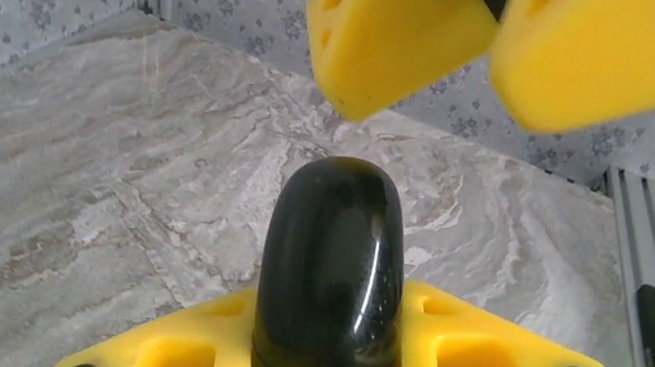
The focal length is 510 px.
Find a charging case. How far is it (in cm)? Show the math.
Location: (330, 268)
Endpoints: (257, 294), (401, 298)
Span in the image = sqrt((401 - 257)**2 + (298 - 294)**2) = 144 px
True span ~ 1.9 cm
Depth = focal length * true span / span in the image = 510 * 1.9 / 144 = 6.7 cm
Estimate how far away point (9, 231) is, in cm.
41.4
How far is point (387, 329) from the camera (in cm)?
6.3
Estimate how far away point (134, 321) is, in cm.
37.4
